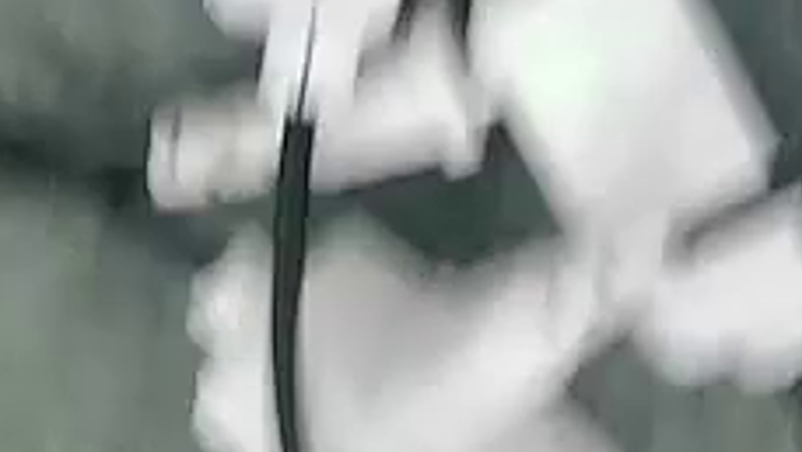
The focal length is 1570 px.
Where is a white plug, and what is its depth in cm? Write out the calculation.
Position in the image: (607, 64)
Edges: (552, 200), (754, 101)
Size in pixels = sqrt((754 - 552)^2 + (200 - 101)^2) = 225 px
Actual size ≈ 2.3 cm
Distance from the camera = focal length * actual size / size in pixels = 1570 * 2.3 / 225 = 16.0 cm
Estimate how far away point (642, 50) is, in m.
0.16
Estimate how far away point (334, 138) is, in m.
0.17
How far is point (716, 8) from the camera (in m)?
0.19
